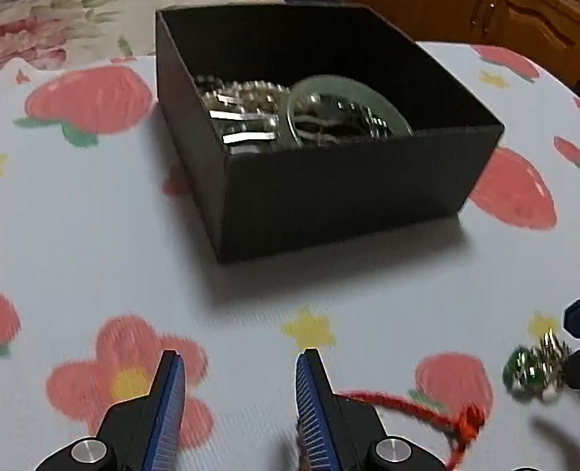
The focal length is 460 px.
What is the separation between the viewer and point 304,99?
21.0 centimetres

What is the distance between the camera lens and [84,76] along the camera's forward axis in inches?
10.21

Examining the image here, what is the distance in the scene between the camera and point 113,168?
208 mm

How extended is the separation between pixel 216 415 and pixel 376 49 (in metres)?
0.216

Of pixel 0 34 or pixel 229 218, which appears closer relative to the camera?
pixel 229 218

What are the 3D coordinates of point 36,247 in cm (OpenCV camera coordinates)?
(-10.5, 0.4, 17.0)

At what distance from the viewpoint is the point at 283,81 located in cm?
26.5

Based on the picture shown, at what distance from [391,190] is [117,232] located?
0.114m

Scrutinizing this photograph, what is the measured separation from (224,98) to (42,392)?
0.147 meters

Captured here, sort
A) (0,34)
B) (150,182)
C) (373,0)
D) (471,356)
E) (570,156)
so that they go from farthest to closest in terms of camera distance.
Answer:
(373,0) > (0,34) > (570,156) > (150,182) > (471,356)

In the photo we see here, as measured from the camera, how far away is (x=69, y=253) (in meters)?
0.172

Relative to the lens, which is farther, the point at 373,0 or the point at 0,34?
the point at 373,0

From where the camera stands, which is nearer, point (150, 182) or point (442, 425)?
point (442, 425)

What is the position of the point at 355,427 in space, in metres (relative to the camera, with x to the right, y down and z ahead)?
(0.014, 0.040, 0.091)

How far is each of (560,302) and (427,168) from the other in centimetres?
10.1

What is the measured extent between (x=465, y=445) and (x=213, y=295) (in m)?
0.109

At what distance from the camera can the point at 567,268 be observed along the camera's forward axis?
0.217 metres

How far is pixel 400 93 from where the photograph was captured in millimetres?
245

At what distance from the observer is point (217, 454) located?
132 mm

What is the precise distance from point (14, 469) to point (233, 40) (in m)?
0.227

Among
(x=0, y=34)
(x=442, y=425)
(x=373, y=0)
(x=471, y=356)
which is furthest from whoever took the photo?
(x=373, y=0)

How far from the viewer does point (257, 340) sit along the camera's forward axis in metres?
0.162

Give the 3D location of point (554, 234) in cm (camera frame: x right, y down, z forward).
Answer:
(15.3, -0.2, 23.4)
